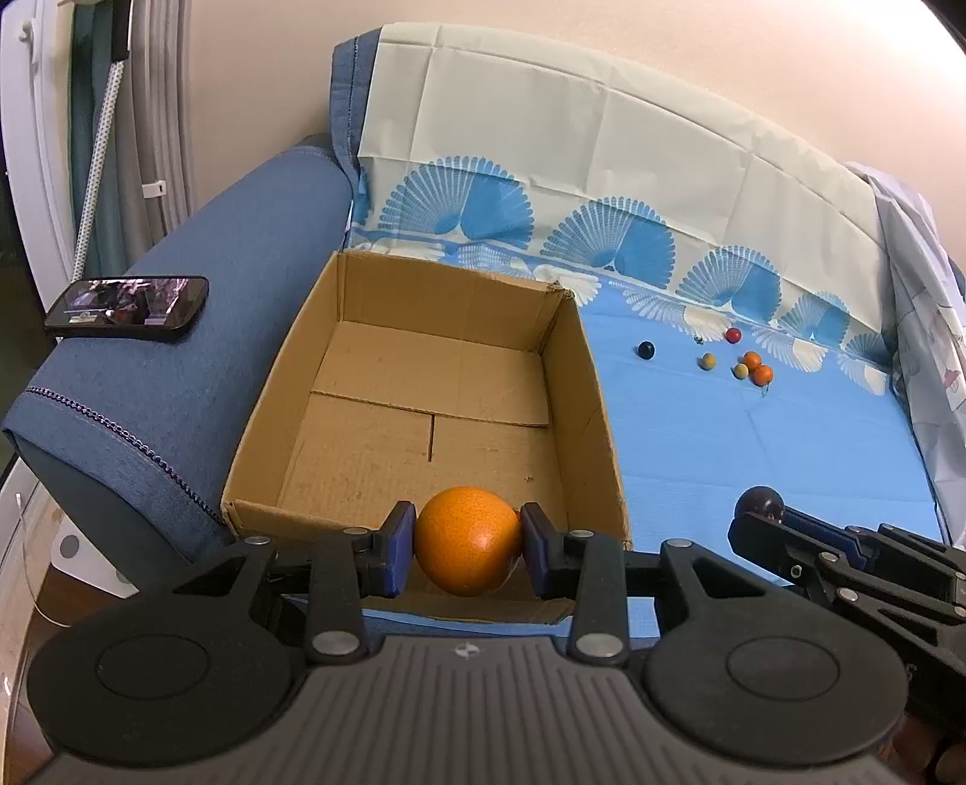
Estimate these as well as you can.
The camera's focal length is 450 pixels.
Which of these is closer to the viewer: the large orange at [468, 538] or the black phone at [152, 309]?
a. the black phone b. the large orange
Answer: b. the large orange
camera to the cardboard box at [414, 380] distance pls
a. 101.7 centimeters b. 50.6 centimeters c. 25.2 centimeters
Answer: b. 50.6 centimeters
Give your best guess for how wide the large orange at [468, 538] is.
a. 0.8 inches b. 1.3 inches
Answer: b. 1.3 inches
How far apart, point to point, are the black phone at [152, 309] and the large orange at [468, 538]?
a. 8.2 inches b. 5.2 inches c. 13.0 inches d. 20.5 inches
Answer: c. 13.0 inches
